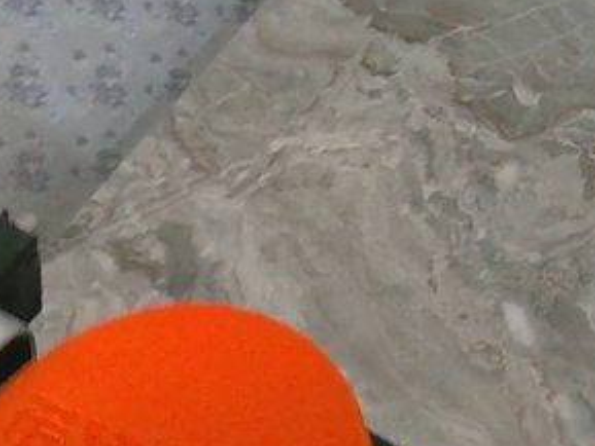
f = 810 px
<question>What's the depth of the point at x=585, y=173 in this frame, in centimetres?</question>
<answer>Around 50.7 centimetres</answer>
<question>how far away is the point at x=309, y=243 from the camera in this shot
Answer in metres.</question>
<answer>Around 0.588 metres</answer>
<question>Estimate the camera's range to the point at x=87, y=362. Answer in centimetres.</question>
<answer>Around 9.6 centimetres</answer>
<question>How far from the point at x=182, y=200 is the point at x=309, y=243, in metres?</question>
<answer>Around 0.154 metres</answer>
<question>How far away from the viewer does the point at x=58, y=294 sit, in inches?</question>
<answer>Around 27.6 inches</answer>
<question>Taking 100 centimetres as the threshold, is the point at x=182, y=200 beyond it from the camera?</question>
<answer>No</answer>
